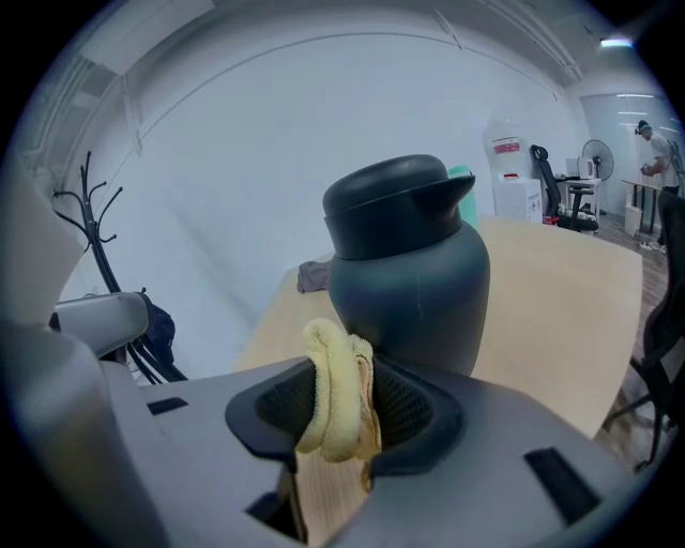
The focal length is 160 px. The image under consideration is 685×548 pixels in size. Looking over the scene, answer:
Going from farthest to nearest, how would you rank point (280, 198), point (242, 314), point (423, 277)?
point (242, 314) > point (280, 198) > point (423, 277)

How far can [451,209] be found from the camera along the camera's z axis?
0.071 meters

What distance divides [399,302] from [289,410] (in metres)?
0.079

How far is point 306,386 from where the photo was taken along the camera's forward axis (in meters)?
0.081

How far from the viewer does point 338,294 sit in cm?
10.7

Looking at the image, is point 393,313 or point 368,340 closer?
point 393,313

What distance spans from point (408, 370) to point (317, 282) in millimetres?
448

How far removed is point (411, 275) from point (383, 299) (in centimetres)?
1.9

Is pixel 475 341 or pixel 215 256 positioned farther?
pixel 215 256

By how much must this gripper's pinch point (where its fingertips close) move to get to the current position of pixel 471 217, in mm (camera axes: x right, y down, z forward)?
(360, -213, 272)

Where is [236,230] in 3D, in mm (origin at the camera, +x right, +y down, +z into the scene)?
(-650, -261, 848)

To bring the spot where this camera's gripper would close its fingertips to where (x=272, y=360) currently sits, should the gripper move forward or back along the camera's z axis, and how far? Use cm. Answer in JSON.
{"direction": "forward", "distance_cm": 20.8}

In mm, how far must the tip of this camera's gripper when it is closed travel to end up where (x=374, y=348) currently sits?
29

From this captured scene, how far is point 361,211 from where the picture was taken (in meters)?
0.081

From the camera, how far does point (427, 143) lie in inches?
31.23

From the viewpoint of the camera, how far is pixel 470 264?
76mm

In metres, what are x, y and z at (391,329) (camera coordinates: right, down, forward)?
(0.026, 0.031, 0.088)

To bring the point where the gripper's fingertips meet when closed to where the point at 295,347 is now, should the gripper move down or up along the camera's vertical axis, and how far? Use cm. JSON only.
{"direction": "down", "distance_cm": 10.5}

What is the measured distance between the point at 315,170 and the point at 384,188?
91.1 cm

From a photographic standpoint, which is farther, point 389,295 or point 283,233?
point 283,233

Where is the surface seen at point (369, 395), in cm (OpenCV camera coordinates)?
(1.5, 7.6, 8.8)

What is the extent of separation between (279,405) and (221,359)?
1.780m

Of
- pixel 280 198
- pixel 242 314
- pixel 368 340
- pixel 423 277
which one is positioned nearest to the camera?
pixel 423 277

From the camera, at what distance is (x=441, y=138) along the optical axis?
783 mm

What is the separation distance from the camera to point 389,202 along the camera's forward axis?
0.074 metres

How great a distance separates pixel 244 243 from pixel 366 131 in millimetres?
967

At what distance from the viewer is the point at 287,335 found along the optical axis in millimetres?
382
